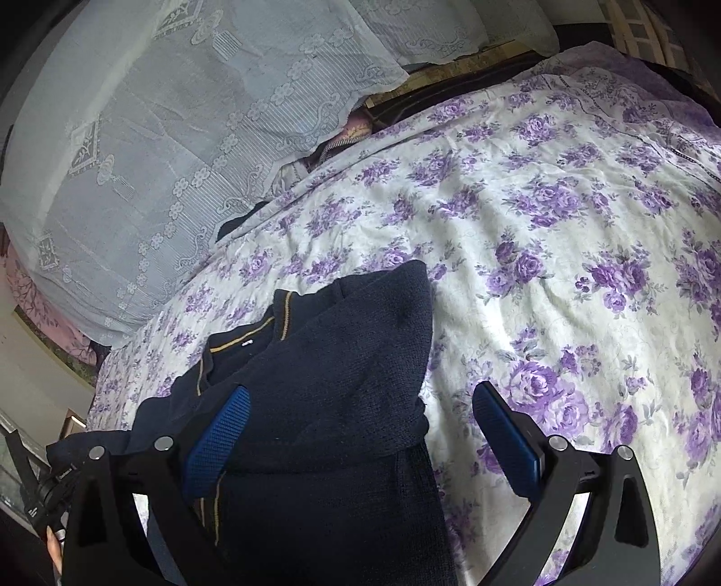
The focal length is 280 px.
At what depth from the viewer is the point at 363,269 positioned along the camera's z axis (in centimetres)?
25.5

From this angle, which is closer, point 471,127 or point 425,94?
point 471,127

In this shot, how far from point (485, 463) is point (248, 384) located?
190 millimetres

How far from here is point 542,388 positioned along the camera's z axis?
0.107 metres

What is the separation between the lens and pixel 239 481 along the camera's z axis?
150mm

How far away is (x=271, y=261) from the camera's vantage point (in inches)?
15.76

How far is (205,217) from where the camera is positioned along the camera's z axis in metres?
0.581

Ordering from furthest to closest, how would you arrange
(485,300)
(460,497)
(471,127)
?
(471,127), (485,300), (460,497)

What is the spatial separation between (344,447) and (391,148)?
1.263ft

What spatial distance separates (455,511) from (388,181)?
34.4cm

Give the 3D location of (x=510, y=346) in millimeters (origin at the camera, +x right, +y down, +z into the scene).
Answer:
(78, 21, 130)

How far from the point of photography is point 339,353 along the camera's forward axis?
179mm

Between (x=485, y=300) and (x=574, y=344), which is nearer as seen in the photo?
(x=574, y=344)

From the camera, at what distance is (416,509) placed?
3.91 inches

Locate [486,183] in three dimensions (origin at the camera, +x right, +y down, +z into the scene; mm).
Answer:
(116, -116, 224)

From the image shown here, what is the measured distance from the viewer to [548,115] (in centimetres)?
24.1

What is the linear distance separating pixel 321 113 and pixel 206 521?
2.047 ft

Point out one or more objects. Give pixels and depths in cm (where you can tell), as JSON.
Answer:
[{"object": "small navy knit cardigan", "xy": [343, 383], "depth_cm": 15.9}, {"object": "bed cover", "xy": [563, 235], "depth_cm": 15.1}, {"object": "pale lace-covered pillow", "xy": [189, 113]}]
